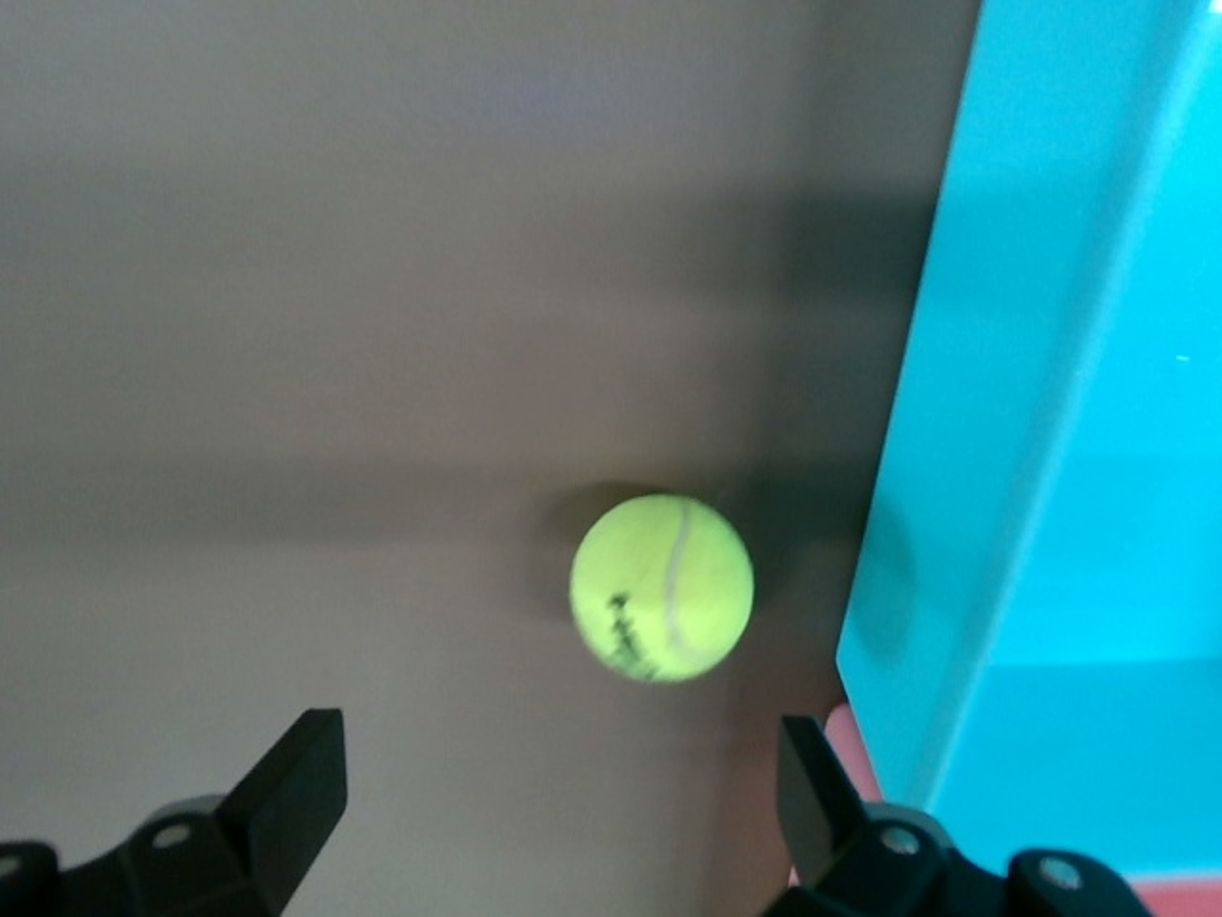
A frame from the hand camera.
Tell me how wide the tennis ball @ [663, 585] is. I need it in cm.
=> About 6.7 centimetres.
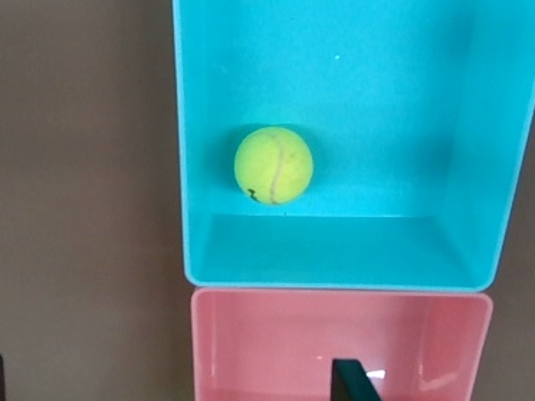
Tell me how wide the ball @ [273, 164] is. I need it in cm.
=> About 6.5 centimetres.
